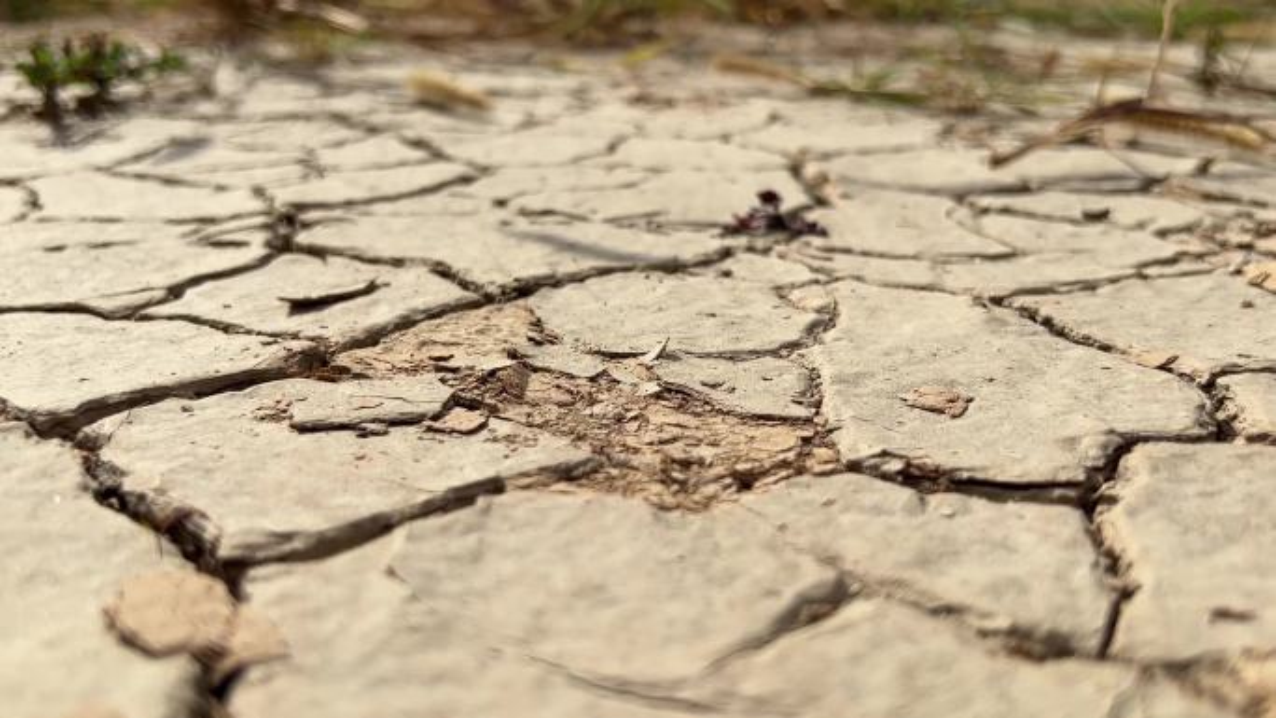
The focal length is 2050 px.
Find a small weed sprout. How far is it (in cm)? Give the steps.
Location: (90, 71)
Opposite edges: (27, 82), (183, 58)
Apparent span = √((183 - 27)² + (82 - 58)²) = 158 px
Physical span ≈ 8.0 cm
Distance from the camera = focal length · physical span / apparent span = 2050 · 8.0 / 158 = 103.8 cm
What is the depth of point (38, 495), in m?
0.56
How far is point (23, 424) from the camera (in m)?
0.60
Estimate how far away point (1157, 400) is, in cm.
62.0
